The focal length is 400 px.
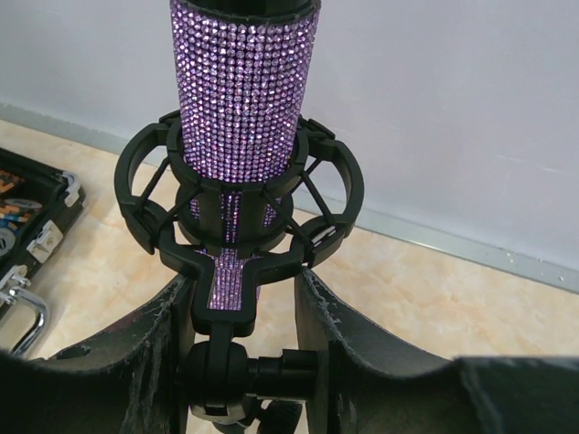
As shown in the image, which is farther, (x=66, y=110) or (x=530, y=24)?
(x=66, y=110)

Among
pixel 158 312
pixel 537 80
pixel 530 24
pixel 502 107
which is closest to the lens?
pixel 158 312

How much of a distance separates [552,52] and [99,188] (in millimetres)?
357

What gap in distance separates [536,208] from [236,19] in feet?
1.087

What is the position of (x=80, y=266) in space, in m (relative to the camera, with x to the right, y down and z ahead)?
(-0.173, 0.041, 0.314)

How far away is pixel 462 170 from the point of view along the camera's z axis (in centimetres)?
33.3

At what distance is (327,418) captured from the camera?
3.07 inches

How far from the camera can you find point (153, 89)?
1.149 feet

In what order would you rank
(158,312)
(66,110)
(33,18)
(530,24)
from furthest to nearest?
(66,110) > (33,18) > (530,24) > (158,312)

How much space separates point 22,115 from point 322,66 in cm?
34.3

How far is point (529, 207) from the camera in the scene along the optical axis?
0.346 metres

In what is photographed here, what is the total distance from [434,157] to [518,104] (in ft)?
0.234

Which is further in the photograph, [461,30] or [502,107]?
[502,107]

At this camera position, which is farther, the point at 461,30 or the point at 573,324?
the point at 573,324

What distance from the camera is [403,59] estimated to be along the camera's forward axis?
268 mm

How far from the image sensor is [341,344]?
7.7 centimetres

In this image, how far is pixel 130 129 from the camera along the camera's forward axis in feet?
1.323

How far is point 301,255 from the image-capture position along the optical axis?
5.36 inches

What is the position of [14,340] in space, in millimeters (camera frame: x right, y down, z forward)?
(-204, 91, 274)

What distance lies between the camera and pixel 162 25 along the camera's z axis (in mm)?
294

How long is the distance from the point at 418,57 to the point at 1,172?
0.337 m

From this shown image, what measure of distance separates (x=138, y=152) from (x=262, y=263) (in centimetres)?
7.4

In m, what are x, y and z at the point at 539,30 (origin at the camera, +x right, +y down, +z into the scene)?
(0.140, -0.105, 0.233)
